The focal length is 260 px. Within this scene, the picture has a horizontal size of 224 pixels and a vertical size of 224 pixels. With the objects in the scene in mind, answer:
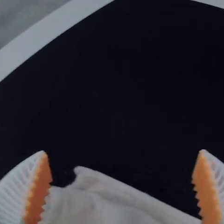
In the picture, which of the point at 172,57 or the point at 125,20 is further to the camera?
the point at 125,20

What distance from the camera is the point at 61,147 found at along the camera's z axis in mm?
379

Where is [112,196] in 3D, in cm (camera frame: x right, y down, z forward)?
(0.0, 9.6, 28.2)

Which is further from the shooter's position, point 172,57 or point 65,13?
point 65,13

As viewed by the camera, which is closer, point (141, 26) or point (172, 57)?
point (172, 57)

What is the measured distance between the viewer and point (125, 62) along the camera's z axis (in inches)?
18.78

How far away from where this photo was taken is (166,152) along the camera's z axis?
1.080 ft

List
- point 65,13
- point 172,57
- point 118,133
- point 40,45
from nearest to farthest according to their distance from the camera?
1. point 118,133
2. point 172,57
3. point 40,45
4. point 65,13

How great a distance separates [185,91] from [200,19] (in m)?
0.247

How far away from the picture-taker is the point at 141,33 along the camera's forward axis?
0.535 meters

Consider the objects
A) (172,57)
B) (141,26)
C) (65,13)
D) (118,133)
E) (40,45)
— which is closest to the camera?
(118,133)

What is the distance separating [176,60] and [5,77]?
389 mm

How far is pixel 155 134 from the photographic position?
353 mm

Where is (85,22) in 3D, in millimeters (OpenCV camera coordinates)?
(-71, -235, 639)

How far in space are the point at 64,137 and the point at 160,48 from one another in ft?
0.823

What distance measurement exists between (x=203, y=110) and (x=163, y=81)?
92mm

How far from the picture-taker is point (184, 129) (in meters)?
0.346

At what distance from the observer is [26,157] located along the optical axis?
0.382 metres

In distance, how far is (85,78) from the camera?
1.560 ft

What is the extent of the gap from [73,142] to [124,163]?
88 millimetres

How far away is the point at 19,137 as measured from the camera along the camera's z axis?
0.415 m

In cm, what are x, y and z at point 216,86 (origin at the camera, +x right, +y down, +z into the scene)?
(16.8, -4.1, 38.3)

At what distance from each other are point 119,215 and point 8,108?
0.328 m
